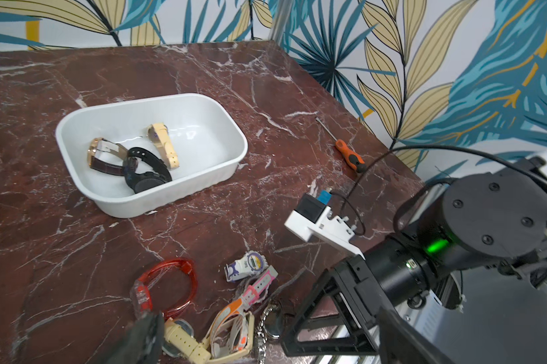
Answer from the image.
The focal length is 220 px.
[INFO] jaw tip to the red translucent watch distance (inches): 8.6
